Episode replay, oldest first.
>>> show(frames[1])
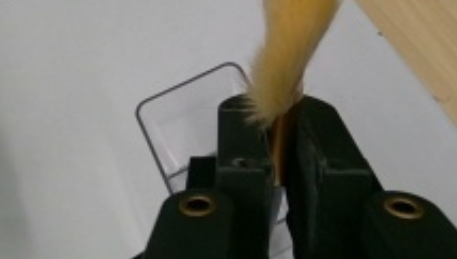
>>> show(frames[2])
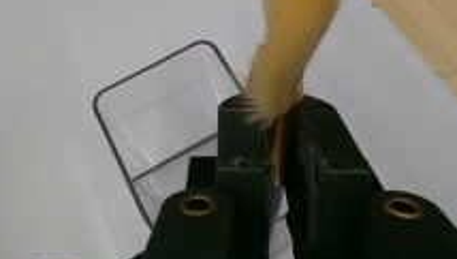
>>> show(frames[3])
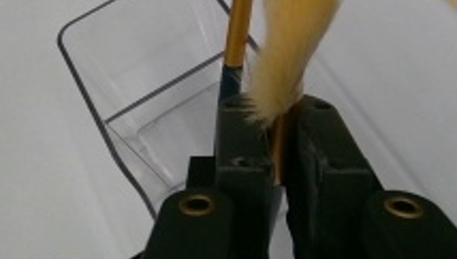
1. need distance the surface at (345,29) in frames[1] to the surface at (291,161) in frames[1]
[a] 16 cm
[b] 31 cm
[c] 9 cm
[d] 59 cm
b
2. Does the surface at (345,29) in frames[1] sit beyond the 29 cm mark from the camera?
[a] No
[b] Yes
b
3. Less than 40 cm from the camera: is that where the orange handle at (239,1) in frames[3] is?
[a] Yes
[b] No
a
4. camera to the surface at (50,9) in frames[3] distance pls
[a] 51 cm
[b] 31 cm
b
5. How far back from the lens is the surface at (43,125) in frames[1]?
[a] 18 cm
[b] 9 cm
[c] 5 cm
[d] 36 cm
d
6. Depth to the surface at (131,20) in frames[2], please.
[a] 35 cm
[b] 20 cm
a
